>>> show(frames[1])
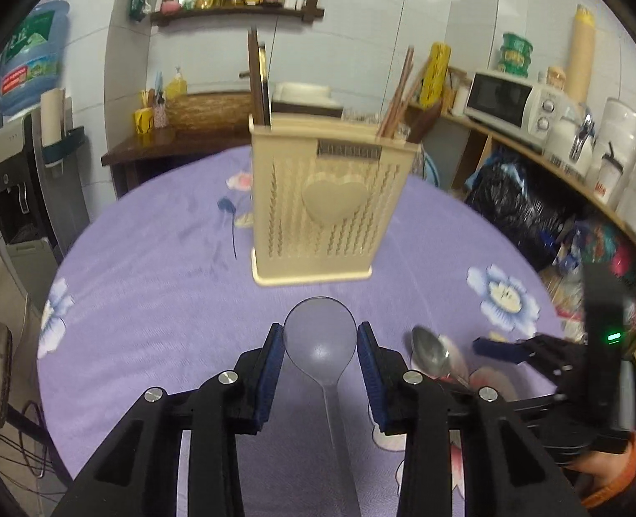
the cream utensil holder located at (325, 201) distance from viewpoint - 210 millimeters
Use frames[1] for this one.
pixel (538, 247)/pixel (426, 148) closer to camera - pixel (538, 247)
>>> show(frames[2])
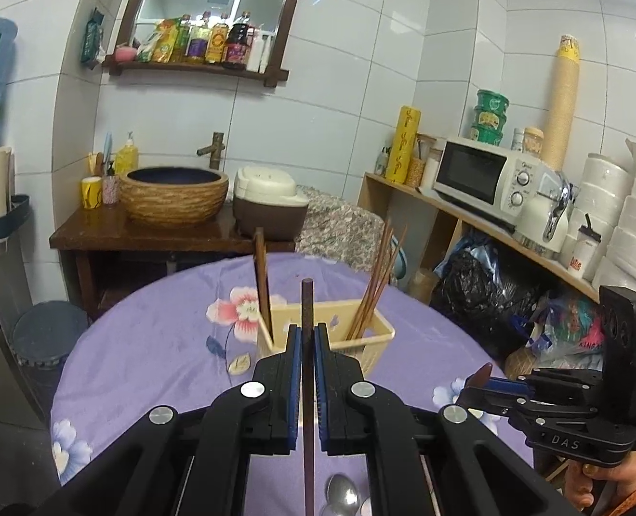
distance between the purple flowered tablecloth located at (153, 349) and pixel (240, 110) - 1043 millimeters
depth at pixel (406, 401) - 412 millimeters
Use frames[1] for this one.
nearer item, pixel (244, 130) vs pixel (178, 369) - pixel (178, 369)
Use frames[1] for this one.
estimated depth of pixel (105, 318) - 184 millimeters
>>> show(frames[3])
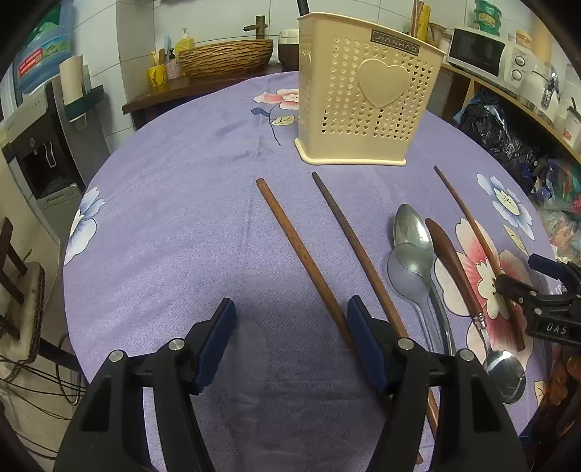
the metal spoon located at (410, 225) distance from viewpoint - 150 millimeters
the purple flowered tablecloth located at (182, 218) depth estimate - 165 millimeters
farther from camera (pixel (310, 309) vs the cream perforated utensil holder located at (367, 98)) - the cream perforated utensil holder located at (367, 98)
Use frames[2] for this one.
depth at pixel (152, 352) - 387 millimeters
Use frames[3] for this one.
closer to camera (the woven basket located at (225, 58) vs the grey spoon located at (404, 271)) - the grey spoon
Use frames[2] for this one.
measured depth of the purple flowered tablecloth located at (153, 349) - 393 millimeters
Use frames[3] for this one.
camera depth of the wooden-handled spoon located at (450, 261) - 144 millimeters
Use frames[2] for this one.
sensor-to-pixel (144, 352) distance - 382 millimeters
